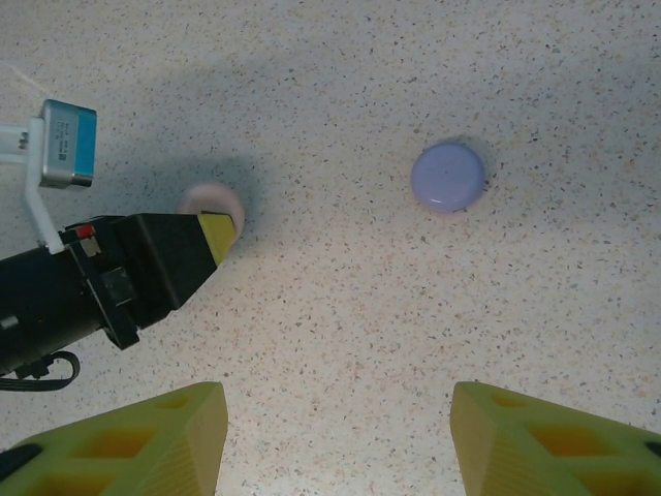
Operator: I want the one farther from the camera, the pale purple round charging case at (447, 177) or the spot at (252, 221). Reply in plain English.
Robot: The spot at (252, 221) is deeper.
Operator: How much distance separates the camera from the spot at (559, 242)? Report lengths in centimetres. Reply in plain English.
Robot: Maybe 26 cm.
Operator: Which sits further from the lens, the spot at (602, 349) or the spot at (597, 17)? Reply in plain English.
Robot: The spot at (597, 17), it's more distant.
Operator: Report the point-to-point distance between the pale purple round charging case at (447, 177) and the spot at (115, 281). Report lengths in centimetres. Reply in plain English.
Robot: It's about 21 cm.
